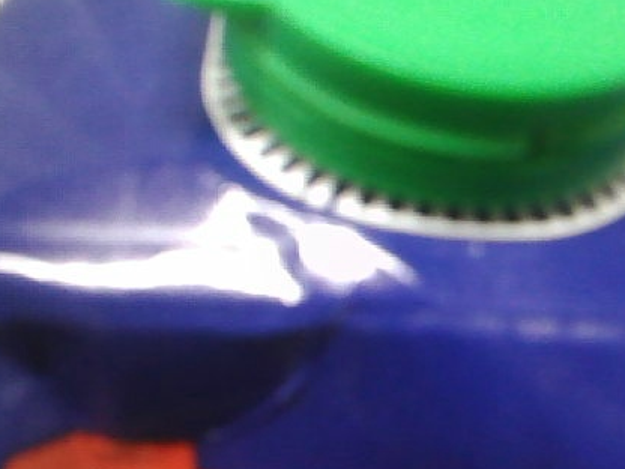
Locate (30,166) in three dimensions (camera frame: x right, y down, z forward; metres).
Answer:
(-0.028, -0.007, 0.077)

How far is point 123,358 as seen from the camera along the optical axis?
0.07 meters

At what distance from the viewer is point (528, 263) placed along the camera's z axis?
71 millimetres

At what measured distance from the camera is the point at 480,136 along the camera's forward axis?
70mm

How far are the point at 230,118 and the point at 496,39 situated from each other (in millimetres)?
29

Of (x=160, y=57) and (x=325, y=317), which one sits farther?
(x=160, y=57)

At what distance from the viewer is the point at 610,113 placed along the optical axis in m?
0.07

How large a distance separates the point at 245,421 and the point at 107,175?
2.8cm

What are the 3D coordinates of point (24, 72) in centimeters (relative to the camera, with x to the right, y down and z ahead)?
(-3.2, -1.8, 8.6)

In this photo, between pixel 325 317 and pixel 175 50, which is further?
pixel 175 50

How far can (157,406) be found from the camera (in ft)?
0.24

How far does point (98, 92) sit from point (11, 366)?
3.1 cm

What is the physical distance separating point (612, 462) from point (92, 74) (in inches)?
2.70

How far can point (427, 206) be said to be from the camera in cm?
7.4

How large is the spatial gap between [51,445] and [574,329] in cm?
5.4

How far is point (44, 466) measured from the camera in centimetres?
7.9

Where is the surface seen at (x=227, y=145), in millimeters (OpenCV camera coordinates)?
(-9, -9, 79)

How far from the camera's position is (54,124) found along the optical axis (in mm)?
81

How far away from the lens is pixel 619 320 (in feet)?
0.22
